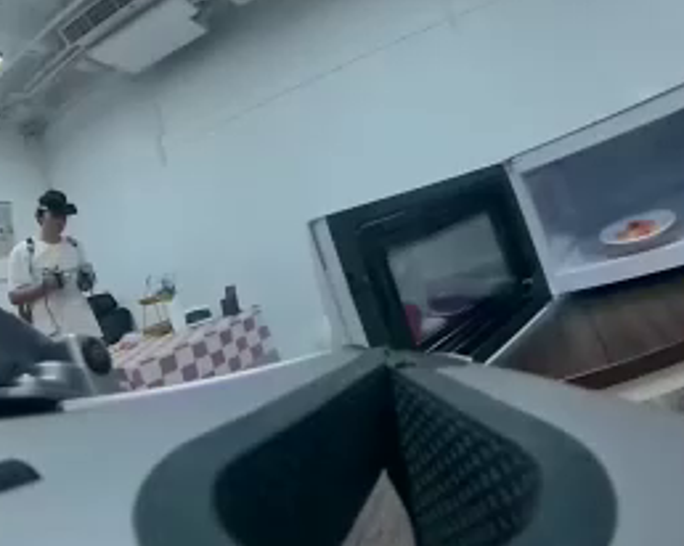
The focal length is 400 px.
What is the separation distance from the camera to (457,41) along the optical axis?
2.20 metres

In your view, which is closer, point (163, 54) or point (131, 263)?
point (163, 54)

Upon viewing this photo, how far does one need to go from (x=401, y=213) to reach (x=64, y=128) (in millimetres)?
4710

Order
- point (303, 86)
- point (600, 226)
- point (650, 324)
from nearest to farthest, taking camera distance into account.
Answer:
1. point (650, 324)
2. point (600, 226)
3. point (303, 86)

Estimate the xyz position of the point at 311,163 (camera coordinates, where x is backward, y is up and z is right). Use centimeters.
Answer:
(-273.8, 76.0, -22.4)

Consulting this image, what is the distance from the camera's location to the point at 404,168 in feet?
8.21

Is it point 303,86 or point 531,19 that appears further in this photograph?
point 303,86

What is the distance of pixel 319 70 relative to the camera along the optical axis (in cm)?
258.9

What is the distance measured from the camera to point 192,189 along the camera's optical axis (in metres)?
3.17

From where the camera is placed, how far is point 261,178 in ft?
9.55

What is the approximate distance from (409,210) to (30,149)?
16.101ft

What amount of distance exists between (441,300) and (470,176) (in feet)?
0.59

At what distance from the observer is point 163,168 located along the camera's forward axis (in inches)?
128.10

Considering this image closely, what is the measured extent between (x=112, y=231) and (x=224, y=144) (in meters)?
1.53

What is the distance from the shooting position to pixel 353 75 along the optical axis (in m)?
2.50

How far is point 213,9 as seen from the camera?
2689 millimetres

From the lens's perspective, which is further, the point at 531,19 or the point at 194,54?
the point at 194,54

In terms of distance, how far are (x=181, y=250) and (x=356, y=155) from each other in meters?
1.71

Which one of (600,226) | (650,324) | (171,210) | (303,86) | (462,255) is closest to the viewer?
(650,324)

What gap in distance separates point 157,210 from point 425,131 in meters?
2.37

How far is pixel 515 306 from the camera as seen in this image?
1.771 feet

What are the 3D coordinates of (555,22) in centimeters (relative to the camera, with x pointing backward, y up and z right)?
(-194.2, 151.6, 135.3)

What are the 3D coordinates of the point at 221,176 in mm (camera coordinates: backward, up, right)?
(-3037, 722, -958)
